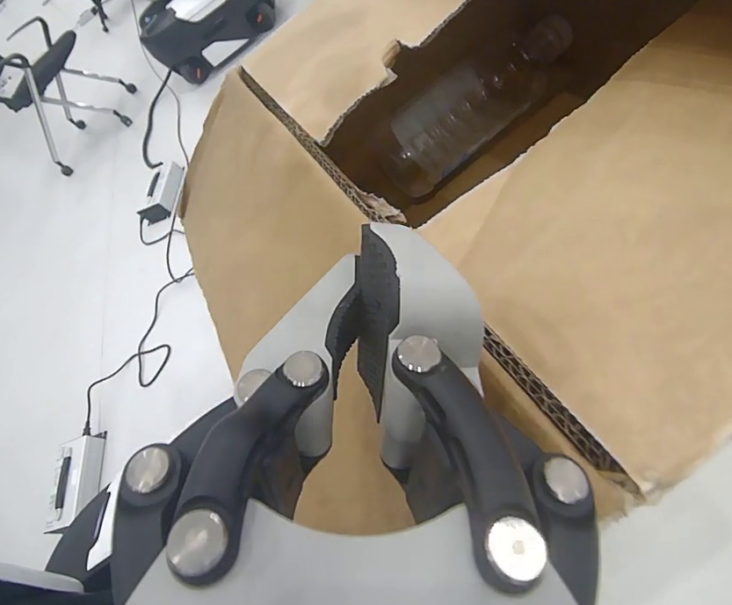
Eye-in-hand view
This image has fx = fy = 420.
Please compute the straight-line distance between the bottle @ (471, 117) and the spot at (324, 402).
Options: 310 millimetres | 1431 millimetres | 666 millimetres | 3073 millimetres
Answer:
310 millimetres
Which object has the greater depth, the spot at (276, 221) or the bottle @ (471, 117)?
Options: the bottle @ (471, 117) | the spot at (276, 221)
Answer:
the bottle @ (471, 117)
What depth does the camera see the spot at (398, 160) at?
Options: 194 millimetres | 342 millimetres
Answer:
342 millimetres
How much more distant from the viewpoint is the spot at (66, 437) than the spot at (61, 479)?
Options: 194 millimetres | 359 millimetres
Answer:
194 millimetres
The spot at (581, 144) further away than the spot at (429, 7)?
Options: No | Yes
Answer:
No
